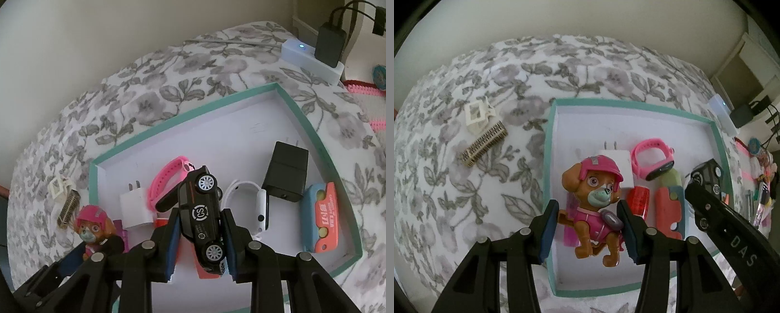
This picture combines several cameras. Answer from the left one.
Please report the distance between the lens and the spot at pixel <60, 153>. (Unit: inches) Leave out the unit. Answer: 13.2
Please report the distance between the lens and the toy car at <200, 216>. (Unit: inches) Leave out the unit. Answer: 3.8
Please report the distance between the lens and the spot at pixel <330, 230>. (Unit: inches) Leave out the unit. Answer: 4.4
